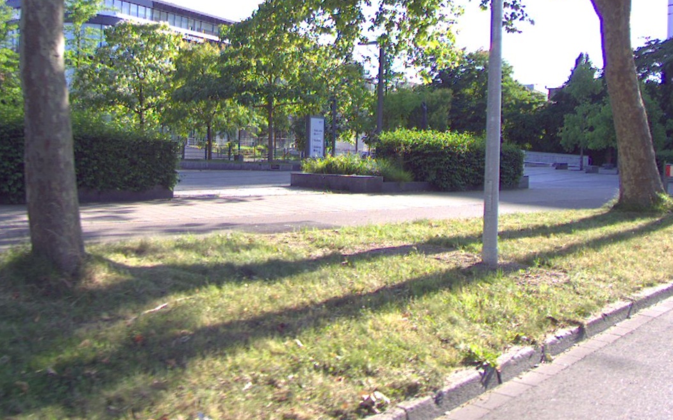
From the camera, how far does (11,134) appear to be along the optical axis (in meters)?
10.6

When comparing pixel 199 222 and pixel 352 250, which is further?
pixel 199 222

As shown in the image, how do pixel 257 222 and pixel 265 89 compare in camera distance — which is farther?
pixel 265 89

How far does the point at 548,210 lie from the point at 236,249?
8.33 metres

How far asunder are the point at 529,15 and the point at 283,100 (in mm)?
18579

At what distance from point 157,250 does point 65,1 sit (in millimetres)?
2767

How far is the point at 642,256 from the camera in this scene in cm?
886

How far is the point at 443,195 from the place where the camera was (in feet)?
54.3

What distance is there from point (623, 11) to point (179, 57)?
21.9 meters

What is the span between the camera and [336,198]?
14456 millimetres

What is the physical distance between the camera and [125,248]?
6.52 m

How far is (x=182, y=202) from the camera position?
1205 centimetres

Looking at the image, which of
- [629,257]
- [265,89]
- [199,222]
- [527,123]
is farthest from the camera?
[527,123]

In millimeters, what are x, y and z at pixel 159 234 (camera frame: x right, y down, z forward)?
(-2260, 312, 7976)

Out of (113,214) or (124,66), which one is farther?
(124,66)

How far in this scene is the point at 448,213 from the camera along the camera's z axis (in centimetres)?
1230

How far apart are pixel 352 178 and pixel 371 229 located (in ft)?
27.9

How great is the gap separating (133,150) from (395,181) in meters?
8.15

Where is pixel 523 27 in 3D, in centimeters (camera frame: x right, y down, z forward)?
(316, -303, 1151)

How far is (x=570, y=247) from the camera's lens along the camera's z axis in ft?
29.3

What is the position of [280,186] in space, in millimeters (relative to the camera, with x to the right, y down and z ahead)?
(-1521, -601, 17155)

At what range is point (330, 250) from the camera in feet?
24.6

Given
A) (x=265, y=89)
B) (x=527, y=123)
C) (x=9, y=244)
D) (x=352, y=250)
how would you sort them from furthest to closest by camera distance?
(x=527, y=123) > (x=265, y=89) > (x=352, y=250) > (x=9, y=244)
